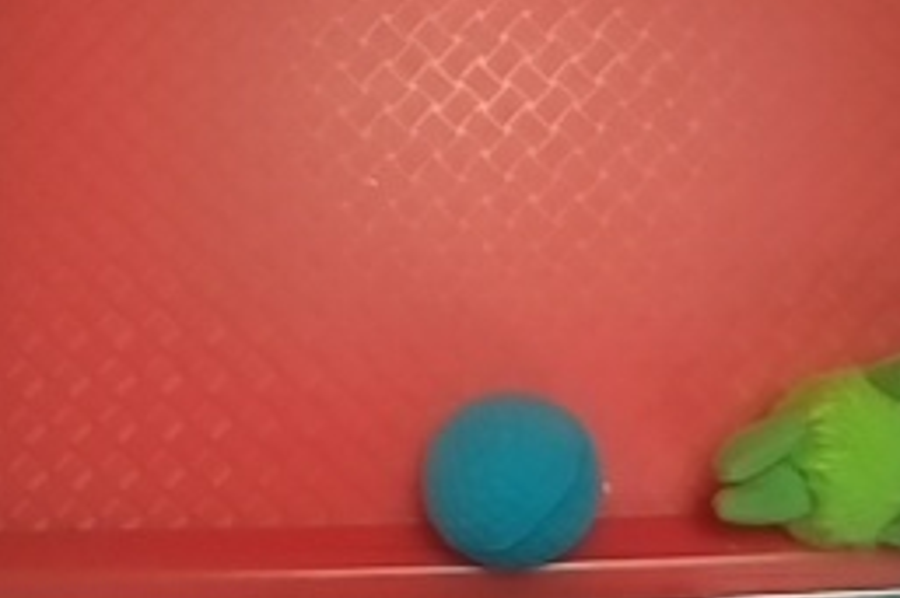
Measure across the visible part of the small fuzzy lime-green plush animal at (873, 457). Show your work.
Actual size ~ 4.0 cm
Edge pixels: (873, 368), (873, 543)
Size in the image = 543 - 368 = 175 px
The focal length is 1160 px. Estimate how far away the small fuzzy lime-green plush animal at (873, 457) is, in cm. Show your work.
Distance = focal length * actual size / size in the image = 1160 * 4.0 / 175 = 26.5 cm
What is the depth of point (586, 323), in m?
0.291
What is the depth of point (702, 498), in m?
0.289
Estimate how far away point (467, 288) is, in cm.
29.0
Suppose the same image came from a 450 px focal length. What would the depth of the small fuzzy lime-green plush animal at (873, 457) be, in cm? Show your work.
Distance = focal length * actual size / size in the image = 450 * 4.0 / 175 = 10.3 cm
